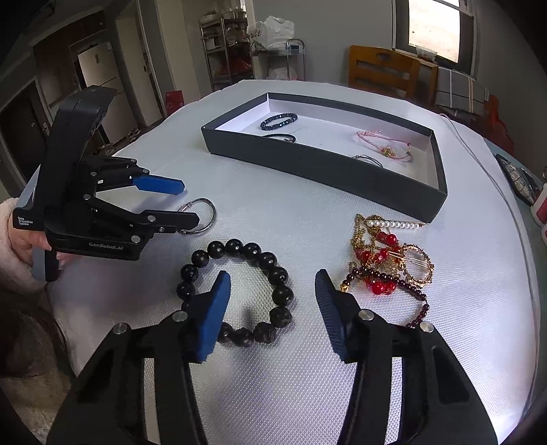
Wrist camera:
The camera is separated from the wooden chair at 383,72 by 32.1in.
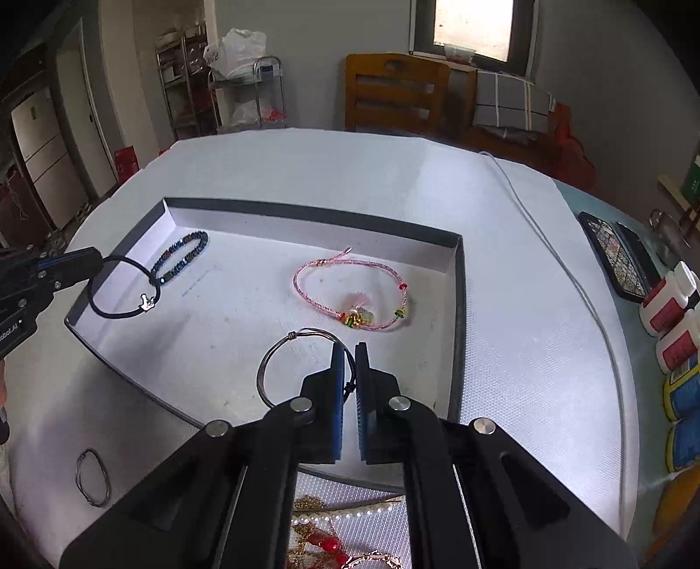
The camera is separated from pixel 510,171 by 13.8in.
